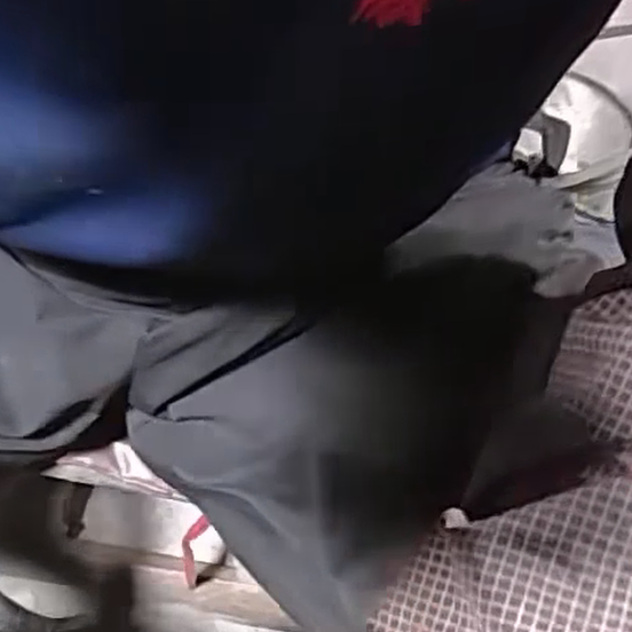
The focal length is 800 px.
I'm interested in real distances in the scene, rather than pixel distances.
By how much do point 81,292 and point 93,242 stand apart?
8.3 centimetres

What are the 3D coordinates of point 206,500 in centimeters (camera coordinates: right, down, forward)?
(-5.7, 9.6, 40.4)

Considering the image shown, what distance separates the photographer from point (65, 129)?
224mm

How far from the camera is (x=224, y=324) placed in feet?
1.132

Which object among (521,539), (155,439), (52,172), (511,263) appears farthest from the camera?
(155,439)

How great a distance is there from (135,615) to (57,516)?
10.3cm

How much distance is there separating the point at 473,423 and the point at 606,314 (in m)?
0.095

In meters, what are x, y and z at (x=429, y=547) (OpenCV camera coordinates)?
(0.033, 0.068, 0.231)

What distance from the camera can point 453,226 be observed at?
36.7 centimetres

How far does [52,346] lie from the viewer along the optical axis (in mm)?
339

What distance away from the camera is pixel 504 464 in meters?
0.247

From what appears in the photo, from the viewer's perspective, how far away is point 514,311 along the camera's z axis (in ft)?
1.113

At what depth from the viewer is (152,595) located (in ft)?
2.007

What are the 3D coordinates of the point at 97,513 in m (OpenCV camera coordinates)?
(-0.192, 0.173, 0.673)

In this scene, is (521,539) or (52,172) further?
(52,172)

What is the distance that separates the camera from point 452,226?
0.367 m

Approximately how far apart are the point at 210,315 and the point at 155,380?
4.6 centimetres

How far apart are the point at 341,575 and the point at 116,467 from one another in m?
0.183

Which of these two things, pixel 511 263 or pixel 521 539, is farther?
pixel 511 263

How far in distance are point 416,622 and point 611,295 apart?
0.108 m

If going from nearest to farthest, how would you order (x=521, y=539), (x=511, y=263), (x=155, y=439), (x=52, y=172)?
(x=521, y=539), (x=52, y=172), (x=511, y=263), (x=155, y=439)

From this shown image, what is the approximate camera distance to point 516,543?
0.205 meters
